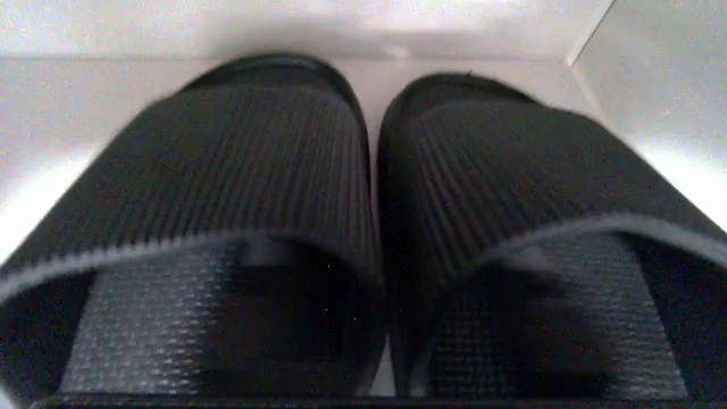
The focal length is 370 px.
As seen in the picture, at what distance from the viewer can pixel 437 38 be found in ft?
0.68

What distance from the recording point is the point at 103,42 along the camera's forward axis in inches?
7.66

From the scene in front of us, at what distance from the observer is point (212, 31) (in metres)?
0.20

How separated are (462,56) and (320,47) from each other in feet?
0.27

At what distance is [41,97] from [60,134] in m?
0.03

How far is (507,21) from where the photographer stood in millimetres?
201

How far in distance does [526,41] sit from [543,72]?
0.80 inches

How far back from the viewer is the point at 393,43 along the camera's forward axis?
0.21m

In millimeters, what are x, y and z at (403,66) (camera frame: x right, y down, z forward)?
(26, -77, 214)

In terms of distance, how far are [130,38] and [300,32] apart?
89 millimetres

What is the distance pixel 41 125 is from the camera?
0.17m

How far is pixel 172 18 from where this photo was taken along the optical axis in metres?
0.19

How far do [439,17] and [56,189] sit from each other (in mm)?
197

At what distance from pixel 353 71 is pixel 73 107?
0.14m

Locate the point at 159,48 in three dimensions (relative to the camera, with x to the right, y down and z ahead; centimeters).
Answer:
(-10.7, -8.2, 19.9)

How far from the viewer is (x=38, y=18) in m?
0.18

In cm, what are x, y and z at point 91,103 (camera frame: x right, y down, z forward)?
(-13.1, -4.7, 18.1)

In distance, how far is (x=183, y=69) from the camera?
199mm
